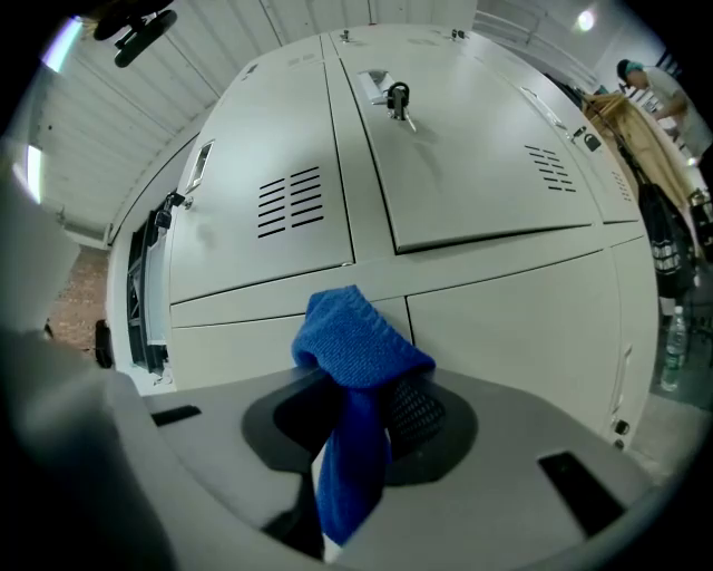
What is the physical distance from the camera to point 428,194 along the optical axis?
0.12 m

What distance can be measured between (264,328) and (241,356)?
0.04 metres

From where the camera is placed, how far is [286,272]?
0.13 metres

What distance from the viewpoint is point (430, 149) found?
12.0 centimetres

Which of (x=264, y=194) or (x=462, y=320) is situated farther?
(x=264, y=194)

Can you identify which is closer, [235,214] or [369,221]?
[369,221]

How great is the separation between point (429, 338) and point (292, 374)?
9.0 centimetres

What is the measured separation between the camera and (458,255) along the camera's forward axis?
0.366ft

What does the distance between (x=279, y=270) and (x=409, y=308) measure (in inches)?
4.19

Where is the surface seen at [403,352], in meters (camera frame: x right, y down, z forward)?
(0.022, 0.036, 0.078)

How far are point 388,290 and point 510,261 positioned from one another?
0.328ft

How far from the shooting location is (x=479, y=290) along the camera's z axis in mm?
106

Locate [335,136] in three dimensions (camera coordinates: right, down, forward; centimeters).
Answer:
(-2.4, -14.5, 13.8)

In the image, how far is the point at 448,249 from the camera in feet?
0.37

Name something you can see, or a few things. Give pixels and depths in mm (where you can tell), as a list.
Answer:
- cloth (354,363): 80 mm
- band (500,259)

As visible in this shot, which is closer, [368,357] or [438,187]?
[368,357]

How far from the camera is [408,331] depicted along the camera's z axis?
0.11 m

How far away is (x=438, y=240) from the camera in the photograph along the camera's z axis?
110mm
